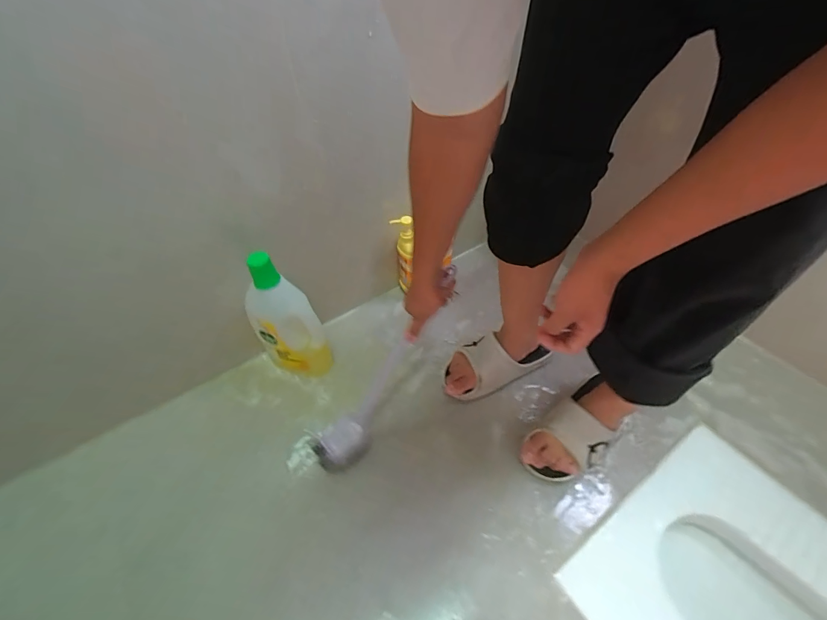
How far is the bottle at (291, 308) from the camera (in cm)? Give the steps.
Opposite edges: (249, 253), (318, 376)
Real span ≈ 28.3 cm
Span in the image = √((318 − 249)² + (376 − 253)²) = 141 px
Focal length ≈ 360 px
Distance from the camera = focal length × real span / span in the image = 360 × 28.3 / 141 = 72.3 cm
